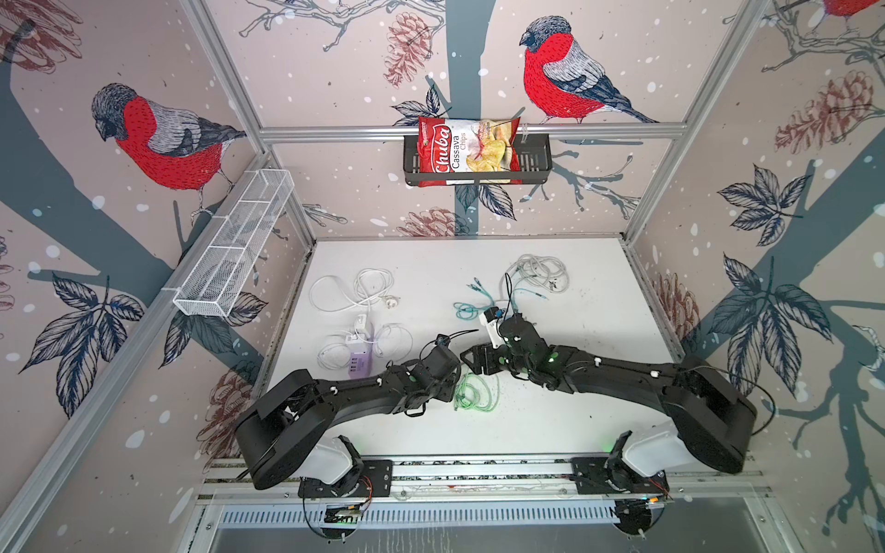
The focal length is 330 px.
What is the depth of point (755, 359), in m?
0.758
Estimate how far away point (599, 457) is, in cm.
76.1
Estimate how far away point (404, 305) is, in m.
1.046
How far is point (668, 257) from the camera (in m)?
1.111
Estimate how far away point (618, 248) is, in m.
1.238
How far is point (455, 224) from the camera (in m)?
1.260
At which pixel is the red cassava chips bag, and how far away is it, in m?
(453, 144), 0.908 m
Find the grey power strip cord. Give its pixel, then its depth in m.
(549, 273), 1.132 m
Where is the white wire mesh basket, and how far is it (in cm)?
(215, 279), 72.6 cm
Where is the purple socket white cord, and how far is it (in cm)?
(373, 286), 110.3 cm
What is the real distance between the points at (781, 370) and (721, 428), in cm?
43.0
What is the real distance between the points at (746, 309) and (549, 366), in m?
0.529
